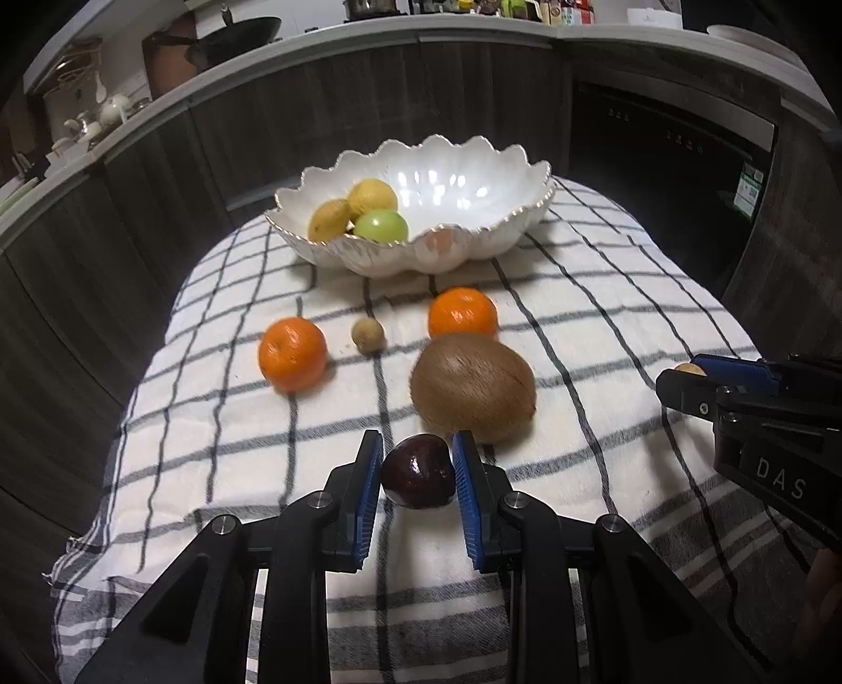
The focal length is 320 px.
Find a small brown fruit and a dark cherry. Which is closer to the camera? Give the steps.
Small brown fruit: pixel (367, 333), depth ~ 21.3 cm
Dark cherry: pixel (416, 473), depth ~ 10.1 cm
Depths: 10.1 < 21.3
Closer to the camera: dark cherry
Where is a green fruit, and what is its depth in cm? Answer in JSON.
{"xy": [384, 227], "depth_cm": 24.9}
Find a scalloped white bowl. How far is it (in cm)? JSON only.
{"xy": [466, 200], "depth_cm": 35.5}
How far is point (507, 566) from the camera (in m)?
0.062
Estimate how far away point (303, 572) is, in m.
0.050
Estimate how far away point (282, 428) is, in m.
0.189
